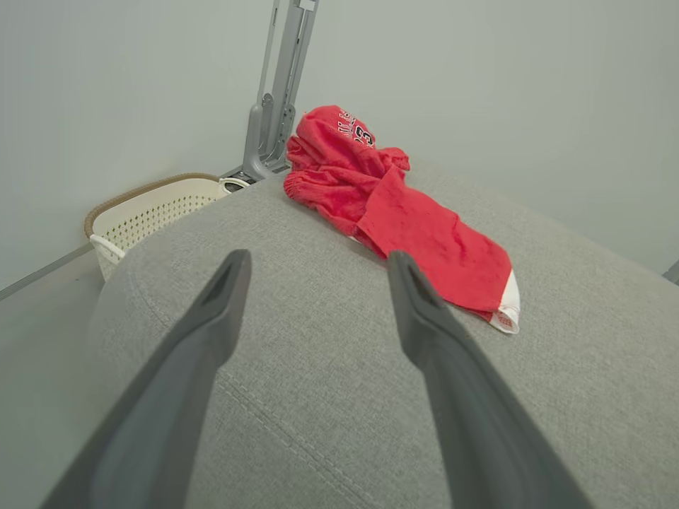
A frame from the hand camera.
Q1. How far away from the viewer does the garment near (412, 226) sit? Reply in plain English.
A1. Along the camera's viewing axis, the garment near (412, 226) is 30.5 centimeters out.

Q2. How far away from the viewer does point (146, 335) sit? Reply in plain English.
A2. Along the camera's viewing axis, point (146, 335) is 22.7 centimeters out.

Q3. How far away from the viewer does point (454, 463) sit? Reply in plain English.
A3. Along the camera's viewing axis, point (454, 463) is 6.5 centimeters out.

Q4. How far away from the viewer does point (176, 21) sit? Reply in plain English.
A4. Along the camera's viewing axis, point (176, 21) is 51.8 centimeters out.

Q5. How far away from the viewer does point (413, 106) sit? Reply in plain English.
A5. Along the camera's viewing axis, point (413, 106) is 82.5 centimeters out.

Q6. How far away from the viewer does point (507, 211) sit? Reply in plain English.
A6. Along the camera's viewing axis, point (507, 211) is 45.9 centimeters out.

